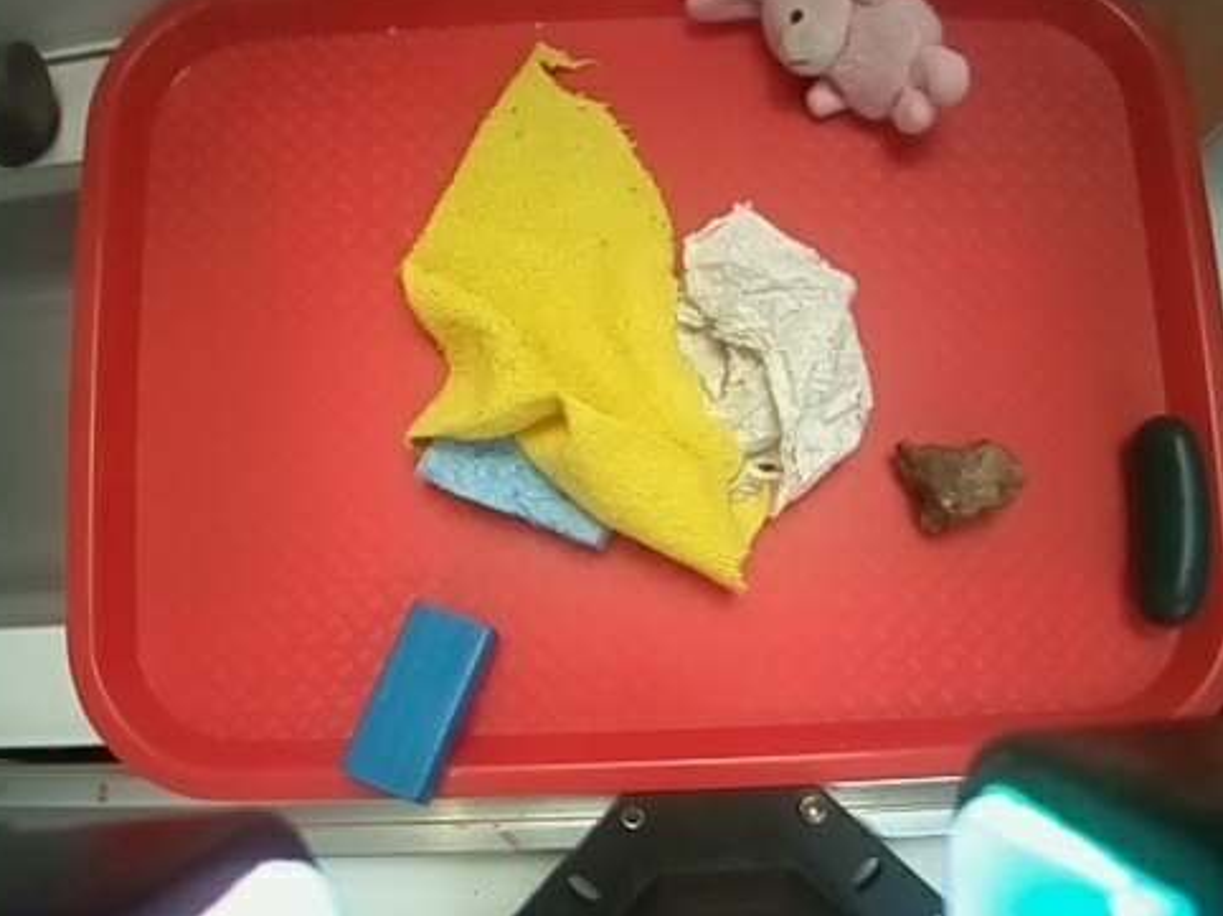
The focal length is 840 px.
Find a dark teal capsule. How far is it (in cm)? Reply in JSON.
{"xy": [1168, 518], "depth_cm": 29.0}
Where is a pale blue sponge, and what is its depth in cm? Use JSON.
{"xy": [496, 485], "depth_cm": 29.4}
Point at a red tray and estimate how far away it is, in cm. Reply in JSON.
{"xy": [242, 681], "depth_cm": 29.1}
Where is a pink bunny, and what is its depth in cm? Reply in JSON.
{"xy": [851, 34], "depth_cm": 29.6}
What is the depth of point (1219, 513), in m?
0.296
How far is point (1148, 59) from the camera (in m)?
0.309
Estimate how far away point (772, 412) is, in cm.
29.7
